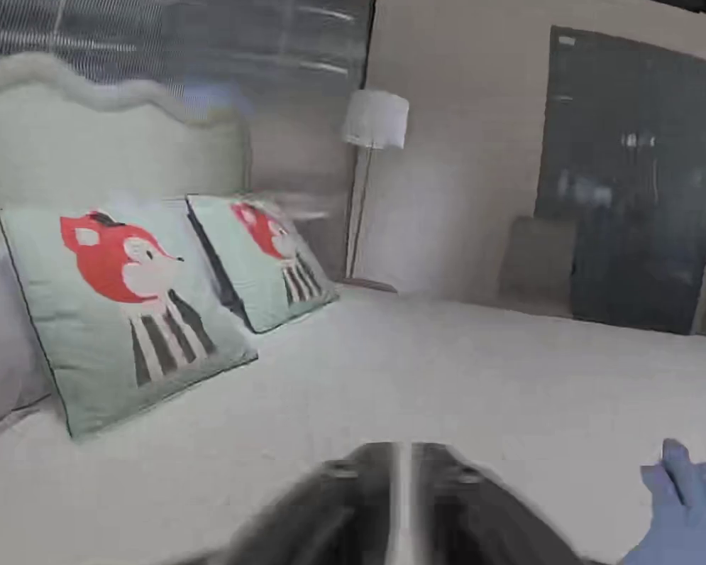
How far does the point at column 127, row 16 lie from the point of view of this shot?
92.6 cm
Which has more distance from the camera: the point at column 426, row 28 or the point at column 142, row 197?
the point at column 426, row 28
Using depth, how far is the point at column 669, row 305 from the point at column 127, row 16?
357.0 cm
